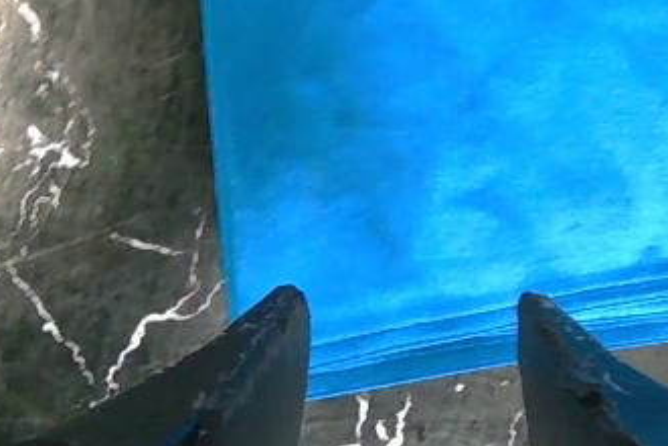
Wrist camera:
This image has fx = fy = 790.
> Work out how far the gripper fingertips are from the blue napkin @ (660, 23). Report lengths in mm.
About 98 mm.
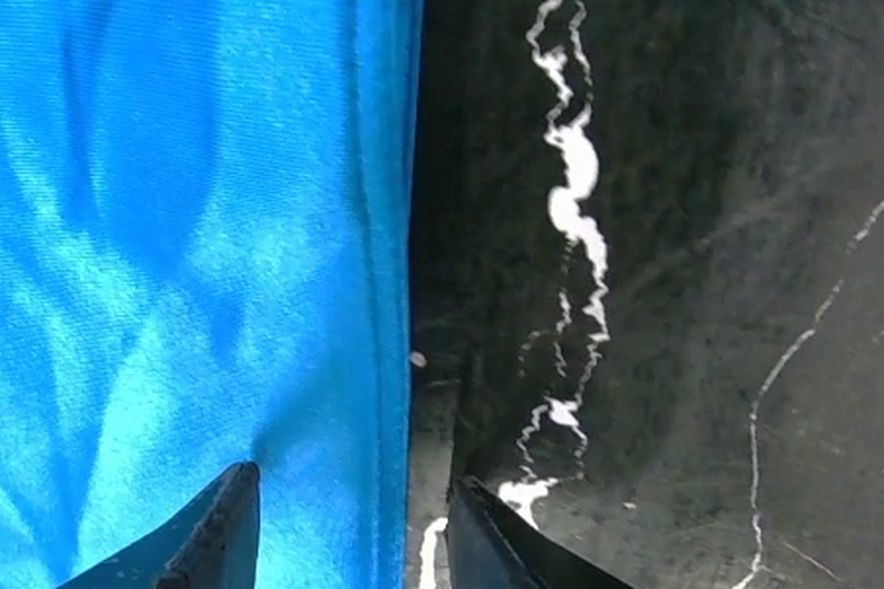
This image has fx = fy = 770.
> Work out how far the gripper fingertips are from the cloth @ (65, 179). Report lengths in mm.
About 76 mm.
